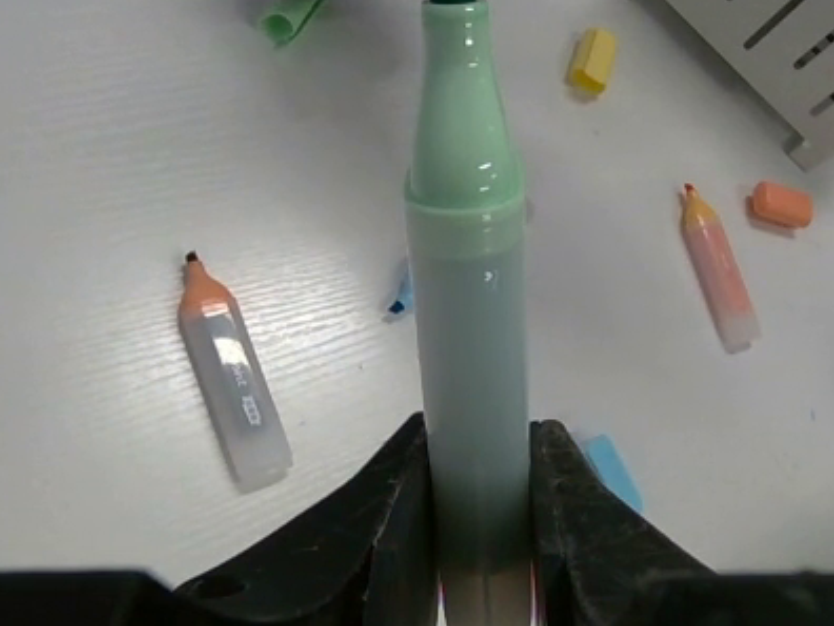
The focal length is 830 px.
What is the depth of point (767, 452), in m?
0.471
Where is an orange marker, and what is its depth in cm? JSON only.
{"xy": [704, 235], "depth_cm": 48.9}
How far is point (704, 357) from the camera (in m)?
0.472
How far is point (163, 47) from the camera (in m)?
0.384
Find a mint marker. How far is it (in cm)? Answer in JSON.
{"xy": [464, 182], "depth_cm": 8.9}
